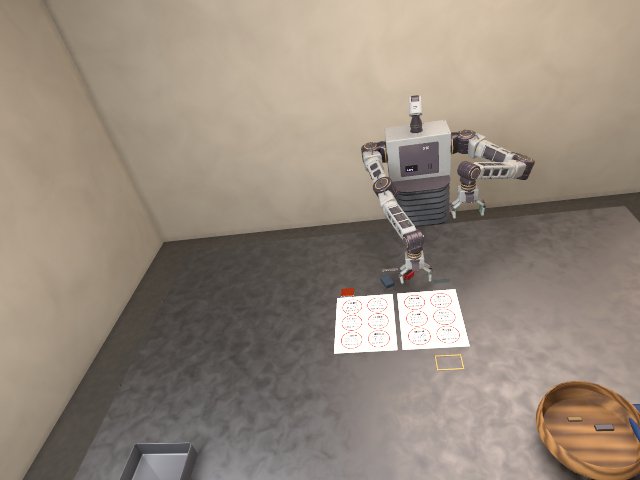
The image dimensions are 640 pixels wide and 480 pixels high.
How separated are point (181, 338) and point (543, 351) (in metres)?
1.535

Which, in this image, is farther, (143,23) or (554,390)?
(143,23)

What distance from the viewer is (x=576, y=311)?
1.710 meters

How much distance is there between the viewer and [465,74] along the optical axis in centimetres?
301.2

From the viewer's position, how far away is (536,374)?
5.007 feet

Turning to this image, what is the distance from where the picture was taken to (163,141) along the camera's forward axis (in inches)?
137.94

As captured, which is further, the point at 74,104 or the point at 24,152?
the point at 74,104

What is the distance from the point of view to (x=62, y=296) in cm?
283.6

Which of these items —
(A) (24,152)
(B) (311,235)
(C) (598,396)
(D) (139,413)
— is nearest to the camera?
(C) (598,396)

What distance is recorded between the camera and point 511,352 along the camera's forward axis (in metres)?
1.615

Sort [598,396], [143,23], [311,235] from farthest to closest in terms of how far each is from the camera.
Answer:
[311,235] > [143,23] > [598,396]

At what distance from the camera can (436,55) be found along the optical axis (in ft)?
9.679

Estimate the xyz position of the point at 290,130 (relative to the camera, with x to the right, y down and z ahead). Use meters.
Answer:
(-0.233, -0.866, 3.364)

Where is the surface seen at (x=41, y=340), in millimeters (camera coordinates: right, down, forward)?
(-1725, 623, 2636)

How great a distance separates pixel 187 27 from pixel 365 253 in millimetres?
2064

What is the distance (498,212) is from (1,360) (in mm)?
3608

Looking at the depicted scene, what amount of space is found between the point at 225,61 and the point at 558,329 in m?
2.703

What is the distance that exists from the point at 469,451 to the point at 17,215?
2.713 m

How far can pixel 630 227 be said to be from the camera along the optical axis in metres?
2.038

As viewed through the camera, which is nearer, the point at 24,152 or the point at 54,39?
the point at 24,152

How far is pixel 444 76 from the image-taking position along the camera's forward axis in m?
3.031

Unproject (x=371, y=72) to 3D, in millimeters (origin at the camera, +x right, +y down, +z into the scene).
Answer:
(369, -1201, 3051)

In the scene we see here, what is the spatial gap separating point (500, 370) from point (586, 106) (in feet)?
8.048
